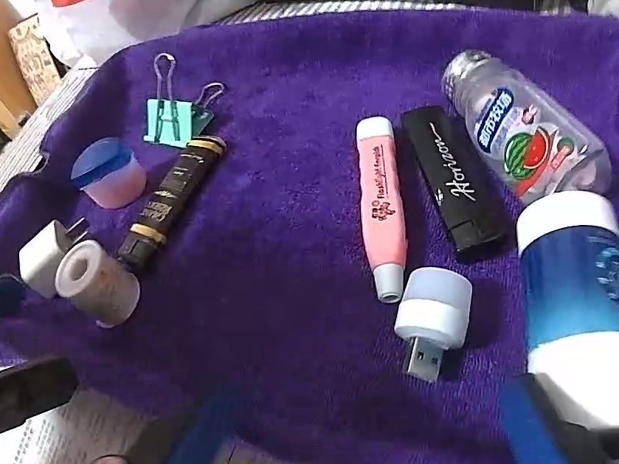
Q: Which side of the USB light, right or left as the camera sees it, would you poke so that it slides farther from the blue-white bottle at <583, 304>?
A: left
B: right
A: B
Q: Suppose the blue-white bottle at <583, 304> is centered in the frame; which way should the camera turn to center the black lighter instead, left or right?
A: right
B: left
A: B
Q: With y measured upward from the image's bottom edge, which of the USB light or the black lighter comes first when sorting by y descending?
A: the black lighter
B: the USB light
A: A
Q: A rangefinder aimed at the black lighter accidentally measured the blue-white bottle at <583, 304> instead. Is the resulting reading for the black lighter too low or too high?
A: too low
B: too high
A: A
